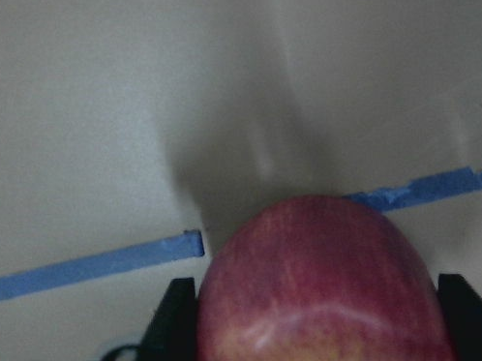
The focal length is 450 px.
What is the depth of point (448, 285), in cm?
13.9
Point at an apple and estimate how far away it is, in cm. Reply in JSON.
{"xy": [319, 279], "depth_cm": 12.4}
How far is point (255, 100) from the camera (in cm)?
14.4
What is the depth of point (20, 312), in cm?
17.1
